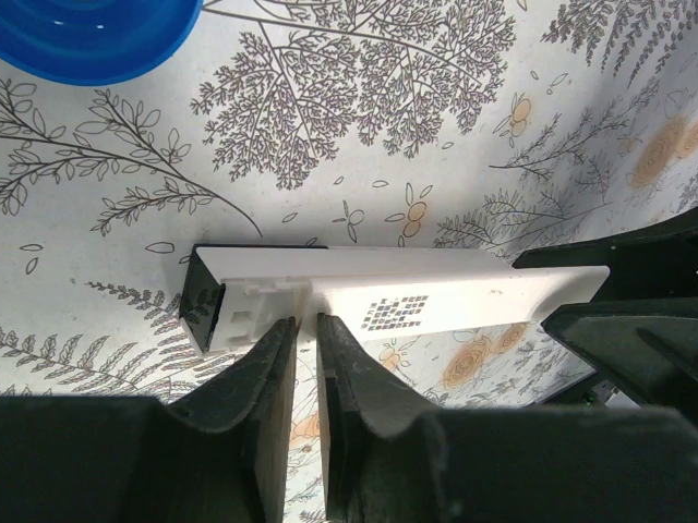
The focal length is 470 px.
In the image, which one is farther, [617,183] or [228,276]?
[617,183]

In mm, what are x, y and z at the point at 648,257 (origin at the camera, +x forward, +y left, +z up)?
(244, -148, 2)

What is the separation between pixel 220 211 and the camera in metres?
0.141

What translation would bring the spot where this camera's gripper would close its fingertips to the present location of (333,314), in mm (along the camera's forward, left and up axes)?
(6, -9, 3)

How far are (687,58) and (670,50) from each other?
0.024m

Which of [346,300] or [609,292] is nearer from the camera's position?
[346,300]

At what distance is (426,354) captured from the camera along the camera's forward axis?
268 mm

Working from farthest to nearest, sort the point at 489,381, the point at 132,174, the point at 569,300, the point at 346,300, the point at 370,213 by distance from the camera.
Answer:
1. the point at 489,381
2. the point at 569,300
3. the point at 370,213
4. the point at 346,300
5. the point at 132,174

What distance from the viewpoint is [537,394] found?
1.414ft

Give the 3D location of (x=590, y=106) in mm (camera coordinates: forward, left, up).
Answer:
(230, -113, 73)

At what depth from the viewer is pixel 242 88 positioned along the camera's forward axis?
0.411 feet

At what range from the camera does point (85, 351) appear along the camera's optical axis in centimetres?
13.9

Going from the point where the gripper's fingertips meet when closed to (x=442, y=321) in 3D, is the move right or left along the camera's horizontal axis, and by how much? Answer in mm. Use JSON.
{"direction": "right", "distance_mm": 50}

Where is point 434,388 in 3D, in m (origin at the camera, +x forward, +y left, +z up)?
(0.300, -0.053, -0.080)

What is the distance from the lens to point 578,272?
0.695ft

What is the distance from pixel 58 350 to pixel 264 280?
66 mm

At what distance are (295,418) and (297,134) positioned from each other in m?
0.143

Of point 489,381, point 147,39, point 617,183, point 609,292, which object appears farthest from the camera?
point 489,381

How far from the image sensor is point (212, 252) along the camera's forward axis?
13.9cm

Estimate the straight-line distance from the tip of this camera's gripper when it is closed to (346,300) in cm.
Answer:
1.6

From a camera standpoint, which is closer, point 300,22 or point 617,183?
point 300,22

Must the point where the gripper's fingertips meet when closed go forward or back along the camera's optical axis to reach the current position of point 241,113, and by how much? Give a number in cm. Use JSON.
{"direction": "back", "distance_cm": 1.9}

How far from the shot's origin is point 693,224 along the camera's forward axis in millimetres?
242

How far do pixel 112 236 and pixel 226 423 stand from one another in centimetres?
8.3

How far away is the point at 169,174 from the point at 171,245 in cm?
2.3

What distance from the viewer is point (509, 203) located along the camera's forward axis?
0.234 metres

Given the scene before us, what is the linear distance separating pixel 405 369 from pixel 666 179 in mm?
227
